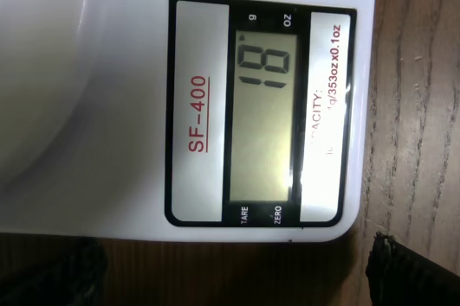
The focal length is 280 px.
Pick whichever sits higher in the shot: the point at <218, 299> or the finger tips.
The finger tips.
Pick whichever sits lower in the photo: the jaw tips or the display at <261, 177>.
The jaw tips.
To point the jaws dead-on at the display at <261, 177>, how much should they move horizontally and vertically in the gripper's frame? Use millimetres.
8 millimetres right and 27 millimetres up.
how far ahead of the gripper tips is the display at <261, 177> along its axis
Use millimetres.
6 millimetres.
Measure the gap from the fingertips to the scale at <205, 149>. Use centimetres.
4 centimetres.
